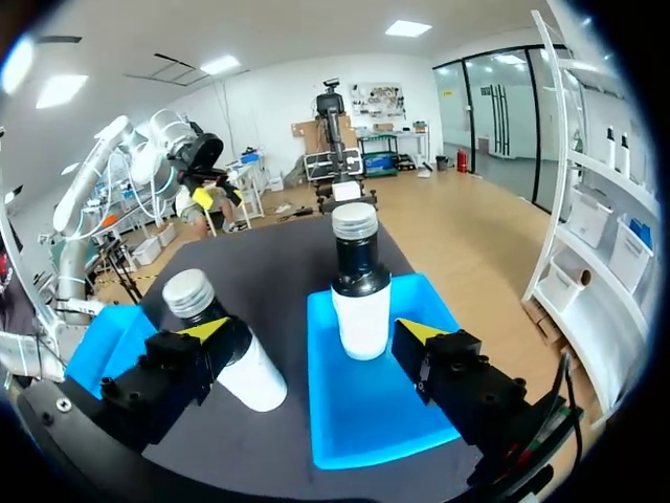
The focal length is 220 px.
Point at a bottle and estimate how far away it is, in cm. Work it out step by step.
Pixel: (361, 287)
Opposite edges: (333, 281), (389, 281)
Size in pixels = 389 - 333 = 56 px
Physical size ≈ 5.7 cm
Depth = focal length · physical size / size in pixels = 220 · 5.7 / 56 = 22.4 cm
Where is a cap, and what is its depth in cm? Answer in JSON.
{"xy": [190, 290], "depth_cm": 13.6}
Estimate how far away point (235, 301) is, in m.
0.417
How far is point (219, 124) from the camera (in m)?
3.513
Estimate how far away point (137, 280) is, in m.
2.001
